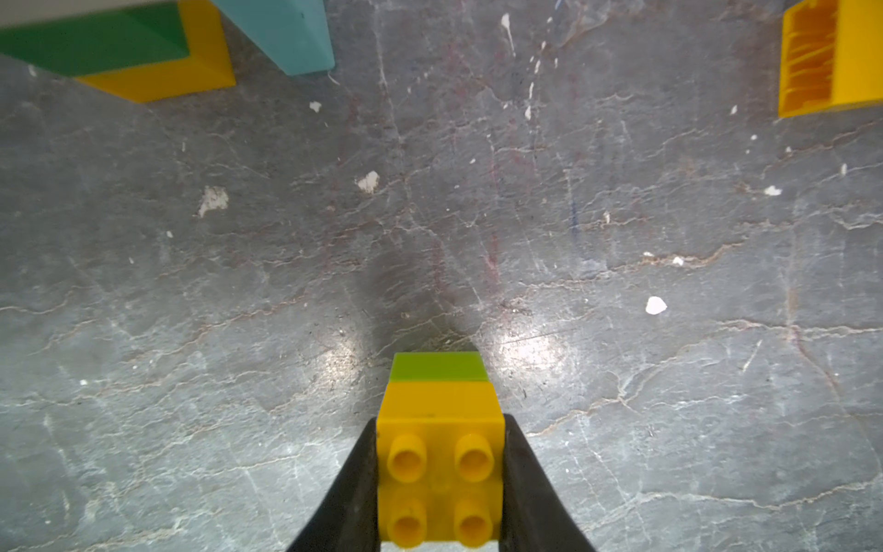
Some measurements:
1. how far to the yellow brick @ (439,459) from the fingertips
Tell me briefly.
Approximately 23 mm.
